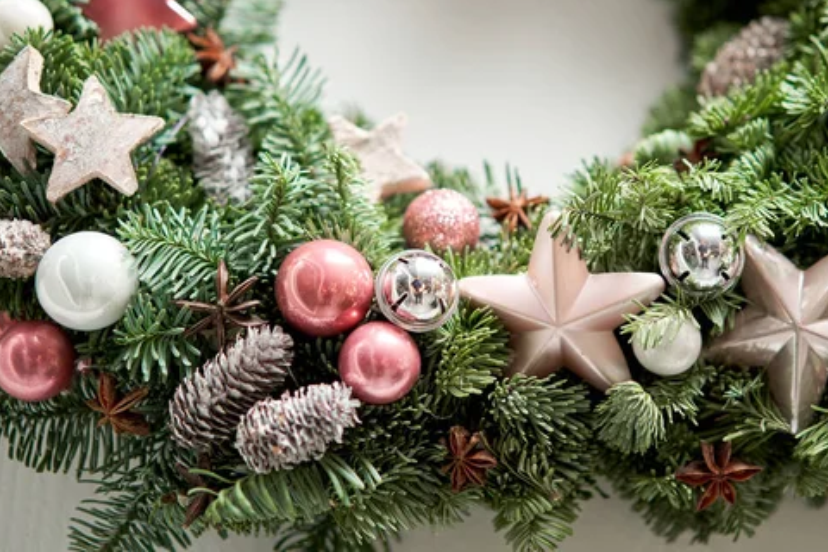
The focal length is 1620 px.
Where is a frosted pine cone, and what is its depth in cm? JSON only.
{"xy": [295, 426], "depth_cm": 61.1}
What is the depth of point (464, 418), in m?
0.664
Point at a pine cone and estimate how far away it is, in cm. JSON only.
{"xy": [230, 387], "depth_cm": 62.1}
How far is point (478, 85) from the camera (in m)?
0.815
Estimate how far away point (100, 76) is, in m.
0.677
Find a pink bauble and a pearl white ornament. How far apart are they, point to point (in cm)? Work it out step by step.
Pink bauble: at (325, 288), depth ~ 63.2 cm
Pearl white ornament: at (87, 282), depth ~ 63.8 cm
Difference across the image ~ 9.5 cm
Depth difference = 63.8 - 63.2 = 0.6 cm
Distance = sqrt(difference across the image**2 + depth difference**2) = sqrt(9.5**2 + 0.6**2) = 9.5 cm
